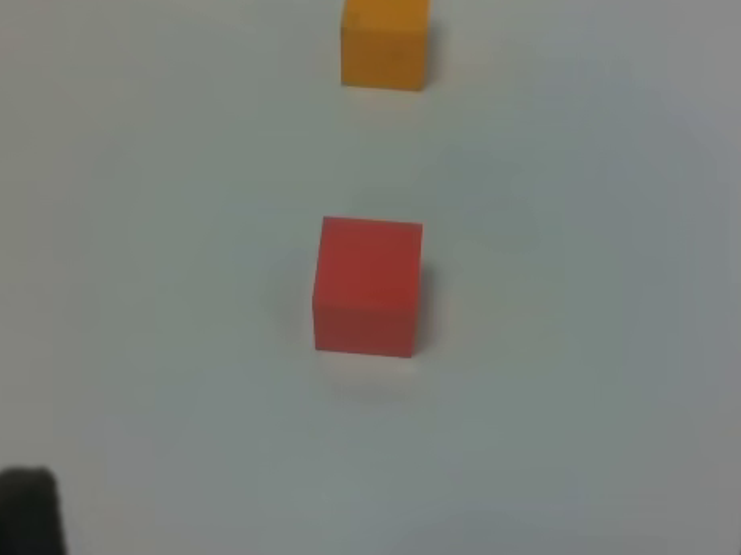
(1) Gripper fingertips — closer to the red cube at (370,285) or the orange cube at (389,26)?
Solution: The red cube
